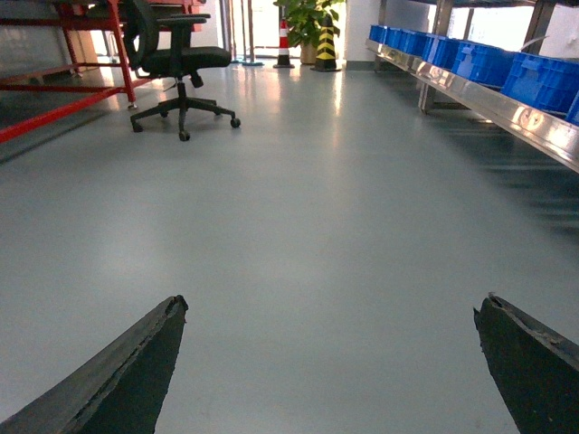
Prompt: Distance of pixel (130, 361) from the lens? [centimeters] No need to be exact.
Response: 8 cm

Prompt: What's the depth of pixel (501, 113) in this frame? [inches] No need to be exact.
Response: 54 in

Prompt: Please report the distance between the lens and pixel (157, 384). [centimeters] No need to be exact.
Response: 9 cm

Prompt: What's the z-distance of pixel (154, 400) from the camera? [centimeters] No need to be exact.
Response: 9 cm

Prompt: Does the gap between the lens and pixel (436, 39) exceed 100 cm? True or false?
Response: true

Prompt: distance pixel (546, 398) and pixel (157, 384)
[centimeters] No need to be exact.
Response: 9 cm

